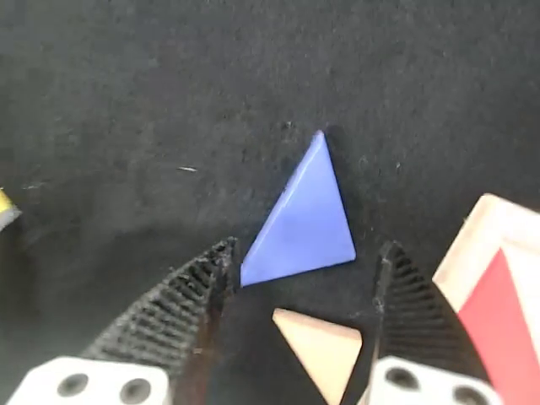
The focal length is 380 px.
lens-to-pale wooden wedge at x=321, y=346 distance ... 0.158 m
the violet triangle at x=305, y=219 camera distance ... 0.148 m
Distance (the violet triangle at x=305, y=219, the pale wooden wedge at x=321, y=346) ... 0.054 m
